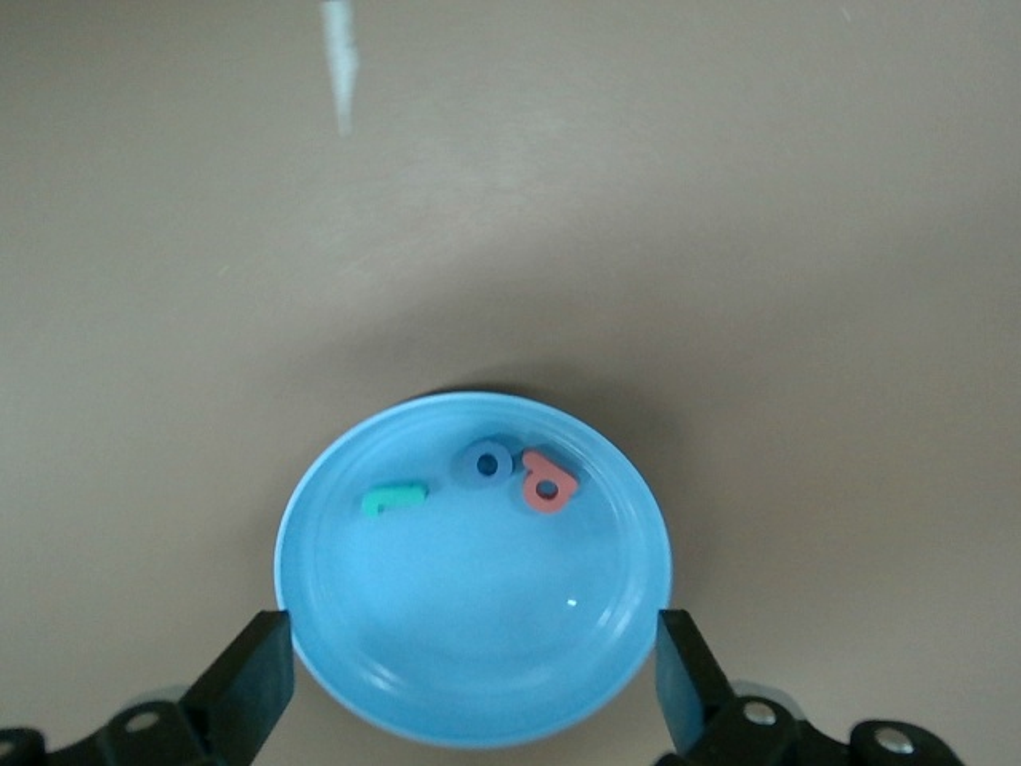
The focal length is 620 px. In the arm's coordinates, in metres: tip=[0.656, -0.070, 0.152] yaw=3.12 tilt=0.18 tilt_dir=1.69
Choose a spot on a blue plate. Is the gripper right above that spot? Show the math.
Blue plate: pixel (469, 618)
Spot straight below the gripper: (486, 440)
Error right in the picture: about -0.013 m
Error up in the picture: about -0.100 m
Picture right, in the arm's axes = (cos(yaw), sin(yaw)) = (cos(3.12), sin(3.12)) = (-1.000, 0.022)
Picture up, in the arm's axes = (-sin(yaw), cos(yaw)) = (-0.022, -1.000)
Move = error right * picture right + error up * picture up = -0.013 * (-1.000, 0.022) + (-0.100) * (-0.022, -1.000) = (0.015, 0.100) m
Target = tip + move = (0.656, -0.070) + (0.015, 0.100) = (0.671, 0.030) m
Length of the move = sqrt(0.015^2 + 0.100^2) = 0.101 m
Lined up (within 0.02 m)? 0.101 >= 0.02, so no
